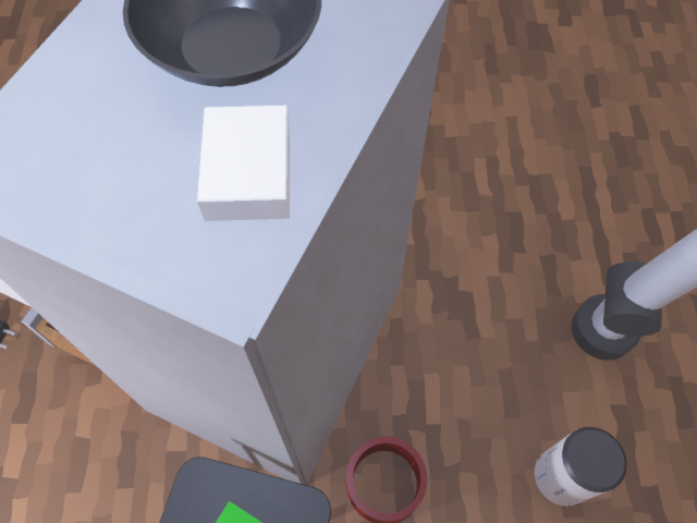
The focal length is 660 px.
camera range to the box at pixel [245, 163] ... 0.357 metres.
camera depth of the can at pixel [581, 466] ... 0.670 metres.
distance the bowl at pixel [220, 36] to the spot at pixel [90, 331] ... 0.240 metres.
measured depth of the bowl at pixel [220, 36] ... 0.423 metres.
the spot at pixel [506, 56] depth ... 1.083 metres.
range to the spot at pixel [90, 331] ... 0.498 metres.
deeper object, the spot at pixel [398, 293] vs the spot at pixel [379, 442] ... The spot at pixel [398, 293].
